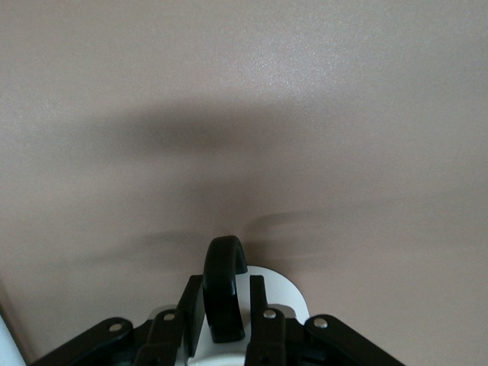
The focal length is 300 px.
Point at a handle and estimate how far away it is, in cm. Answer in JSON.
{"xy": [225, 294], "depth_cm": 13.0}
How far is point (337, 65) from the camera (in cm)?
17.3
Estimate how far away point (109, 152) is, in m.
0.192
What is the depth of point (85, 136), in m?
0.190
